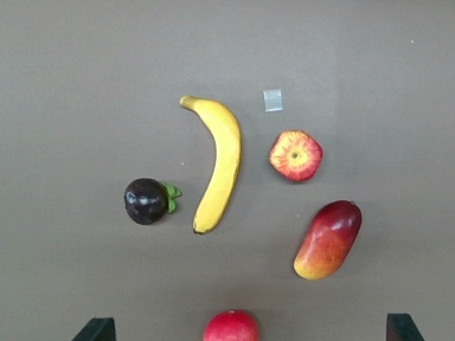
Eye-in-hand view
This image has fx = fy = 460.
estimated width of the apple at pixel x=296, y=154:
0.063 m
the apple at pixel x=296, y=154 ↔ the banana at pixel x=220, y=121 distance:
0.115 m
